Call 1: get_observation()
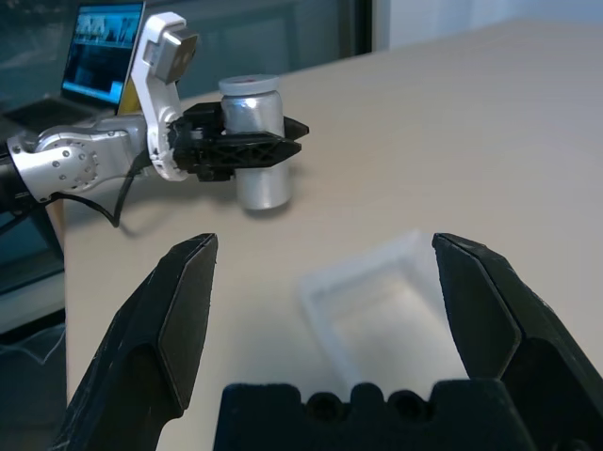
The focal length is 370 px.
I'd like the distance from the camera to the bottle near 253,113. 318 mm
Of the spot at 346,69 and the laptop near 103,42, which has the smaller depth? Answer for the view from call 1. the laptop near 103,42
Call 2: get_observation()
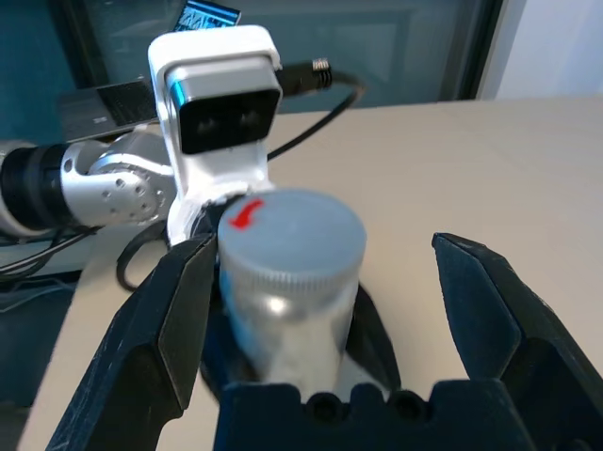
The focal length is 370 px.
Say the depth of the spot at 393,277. 388 mm
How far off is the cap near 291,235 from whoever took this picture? 131 mm
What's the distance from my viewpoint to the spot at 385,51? 1249 mm
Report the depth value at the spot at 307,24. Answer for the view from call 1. 1356 mm
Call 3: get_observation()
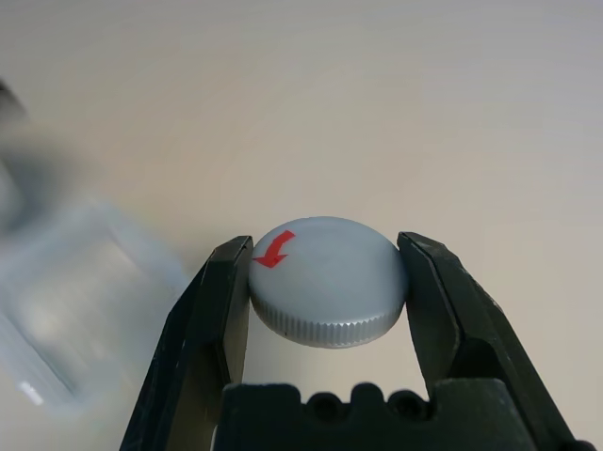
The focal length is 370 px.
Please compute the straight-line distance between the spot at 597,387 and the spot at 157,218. 361 mm
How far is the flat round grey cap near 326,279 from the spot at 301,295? 9 mm
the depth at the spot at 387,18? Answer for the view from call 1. 1549 mm
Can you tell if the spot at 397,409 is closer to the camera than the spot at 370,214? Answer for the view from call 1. yes
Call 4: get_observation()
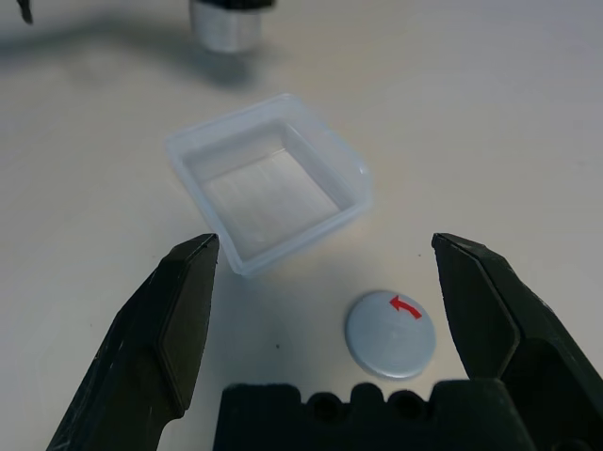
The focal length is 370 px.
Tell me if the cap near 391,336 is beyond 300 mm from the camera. no
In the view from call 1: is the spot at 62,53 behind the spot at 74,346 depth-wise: yes
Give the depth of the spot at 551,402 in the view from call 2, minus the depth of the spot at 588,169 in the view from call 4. -234 mm
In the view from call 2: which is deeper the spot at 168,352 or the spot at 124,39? the spot at 124,39
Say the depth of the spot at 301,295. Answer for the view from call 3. 105 mm
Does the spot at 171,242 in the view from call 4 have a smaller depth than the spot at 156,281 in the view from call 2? no
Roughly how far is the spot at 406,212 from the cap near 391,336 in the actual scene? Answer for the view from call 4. 101 mm
